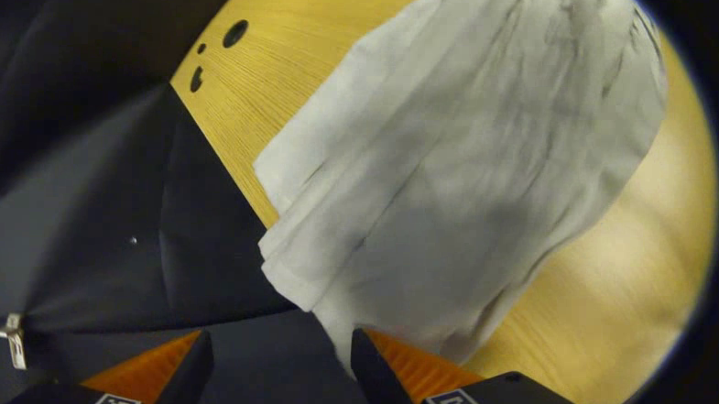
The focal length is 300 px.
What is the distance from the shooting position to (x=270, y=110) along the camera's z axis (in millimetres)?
261

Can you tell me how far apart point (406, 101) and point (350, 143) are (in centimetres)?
5.1

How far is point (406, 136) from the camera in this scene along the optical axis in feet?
0.578

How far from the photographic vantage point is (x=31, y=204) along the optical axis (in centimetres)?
24.9

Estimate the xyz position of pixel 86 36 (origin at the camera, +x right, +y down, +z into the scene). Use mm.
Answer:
(-362, -288, 213)

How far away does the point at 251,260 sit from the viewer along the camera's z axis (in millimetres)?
513

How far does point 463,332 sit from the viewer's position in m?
0.150

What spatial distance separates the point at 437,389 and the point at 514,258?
0.091m

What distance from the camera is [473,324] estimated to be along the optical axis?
0.489 ft

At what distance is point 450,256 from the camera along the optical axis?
0.161m

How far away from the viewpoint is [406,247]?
174 mm

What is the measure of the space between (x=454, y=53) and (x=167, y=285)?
1.870ft

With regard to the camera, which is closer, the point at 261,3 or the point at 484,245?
the point at 484,245

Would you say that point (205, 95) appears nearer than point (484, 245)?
No

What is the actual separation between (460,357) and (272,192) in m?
0.196

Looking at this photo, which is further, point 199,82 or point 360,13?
point 199,82

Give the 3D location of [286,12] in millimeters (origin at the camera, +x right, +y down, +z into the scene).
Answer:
(-70, -266, 283)
